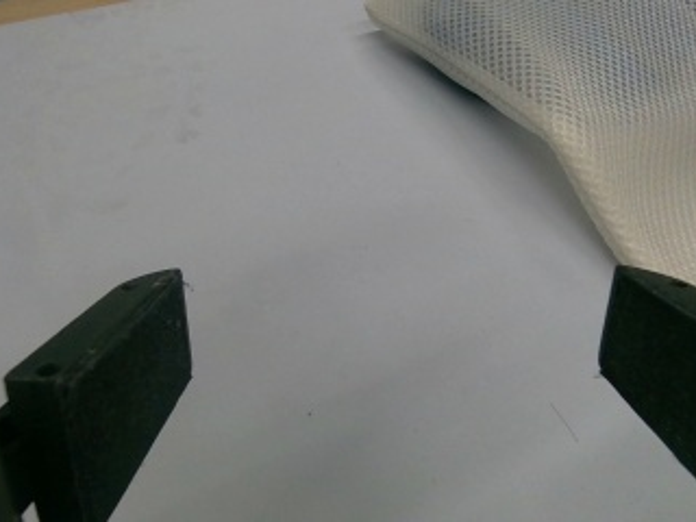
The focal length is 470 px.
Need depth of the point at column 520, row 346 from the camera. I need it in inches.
Approximately 6.5 in.
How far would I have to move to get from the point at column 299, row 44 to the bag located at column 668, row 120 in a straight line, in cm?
Best guess: 20.8 cm.
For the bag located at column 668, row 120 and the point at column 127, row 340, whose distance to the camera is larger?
I'd go with the bag located at column 668, row 120.
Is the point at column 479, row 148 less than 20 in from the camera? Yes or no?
Yes.
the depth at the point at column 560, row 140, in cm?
Its depth is about 19.1 cm.
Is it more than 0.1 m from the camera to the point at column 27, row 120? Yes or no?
Yes.
